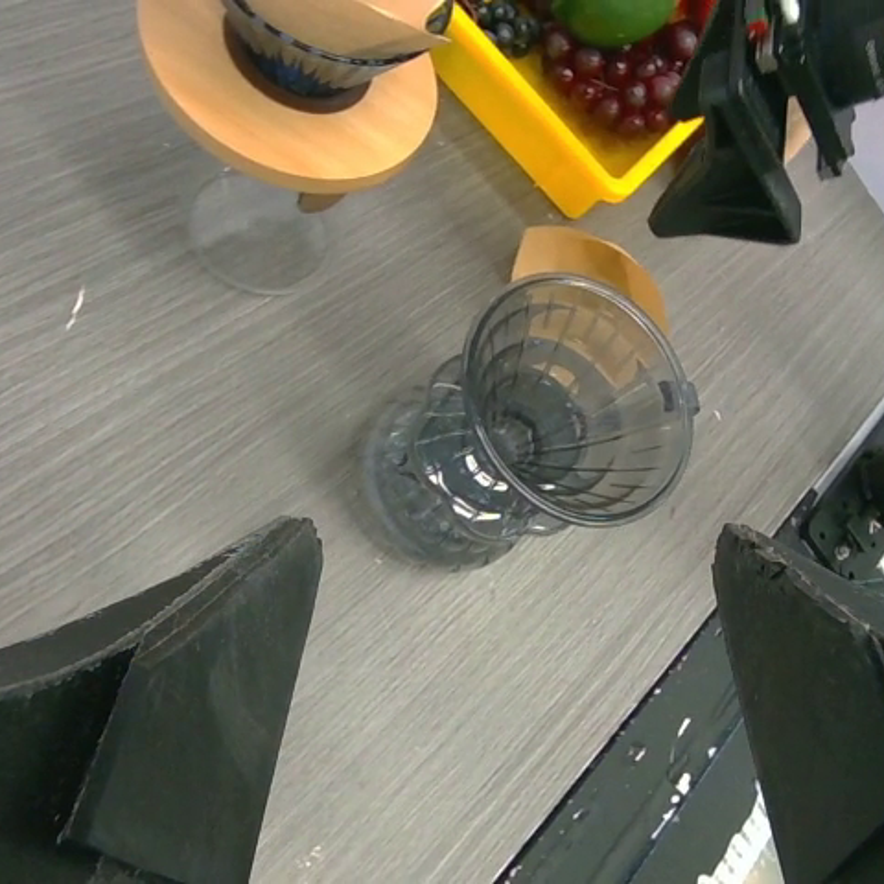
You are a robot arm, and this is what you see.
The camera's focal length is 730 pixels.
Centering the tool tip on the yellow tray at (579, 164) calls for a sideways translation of 39 mm right.
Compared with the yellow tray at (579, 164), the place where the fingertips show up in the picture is lower.
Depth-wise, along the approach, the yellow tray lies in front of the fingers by 362 mm.
